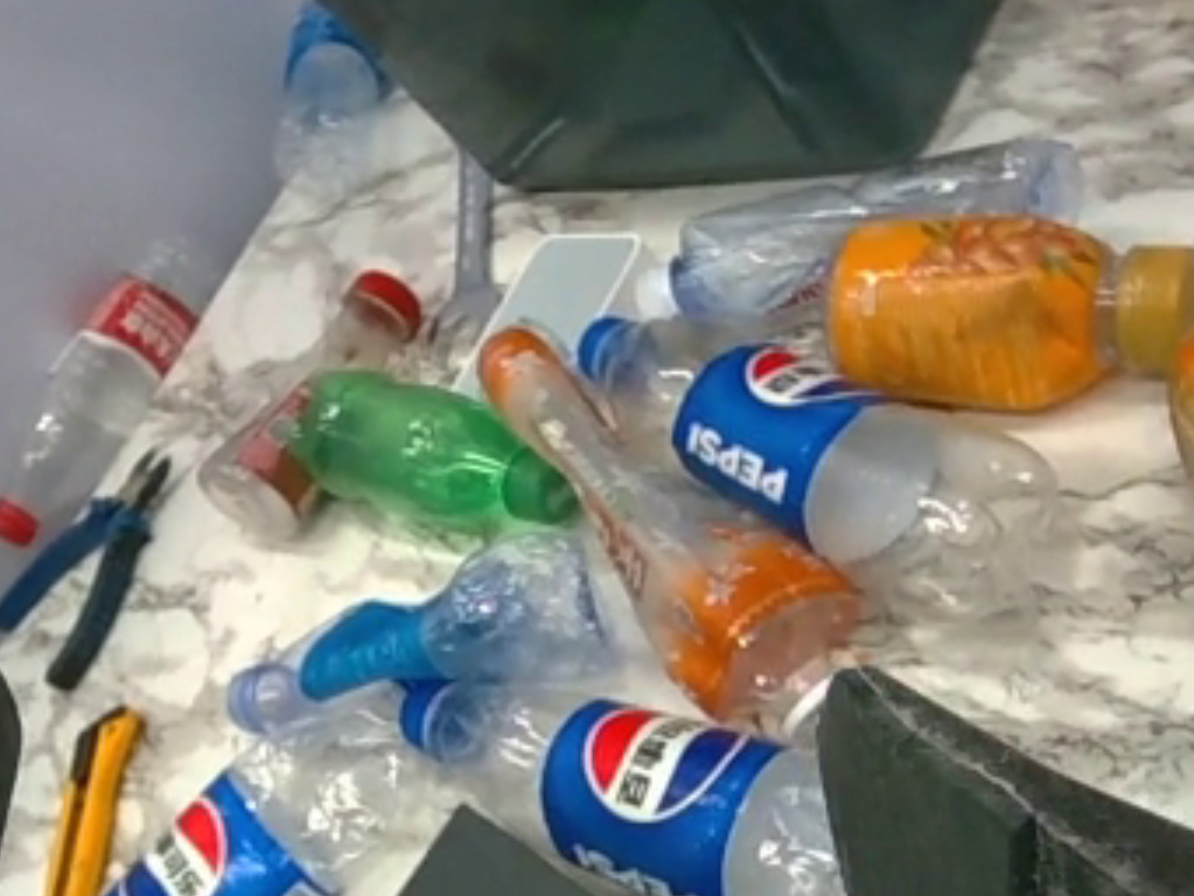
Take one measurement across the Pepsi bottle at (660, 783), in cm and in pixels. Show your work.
Real span ≈ 5.5 cm
Edge pixels: (615, 880), (689, 722)
Span in the image = √((689 − 615)² + (880 − 722)²) = 174 px
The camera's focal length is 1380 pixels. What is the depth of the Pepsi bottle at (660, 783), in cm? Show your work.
Depth = focal length × real span ÷ span in the image = 1380 × 5.5 ÷ 174 = 43.6 cm
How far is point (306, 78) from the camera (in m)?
0.896
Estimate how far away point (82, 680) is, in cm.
75.6
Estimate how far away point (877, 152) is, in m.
0.571
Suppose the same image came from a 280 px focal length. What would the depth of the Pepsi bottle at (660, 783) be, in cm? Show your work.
Depth = focal length × real span ÷ span in the image = 280 × 5.5 ÷ 174 = 8.9 cm
